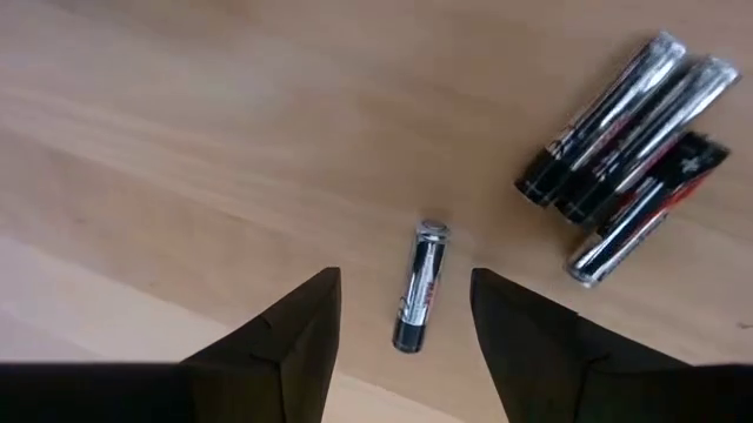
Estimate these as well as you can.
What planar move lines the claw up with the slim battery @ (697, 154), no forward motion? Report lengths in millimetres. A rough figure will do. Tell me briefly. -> 61 mm right and 39 mm up, roughly.
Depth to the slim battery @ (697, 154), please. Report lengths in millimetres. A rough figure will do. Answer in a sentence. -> It's roughly 84 mm from the lens.
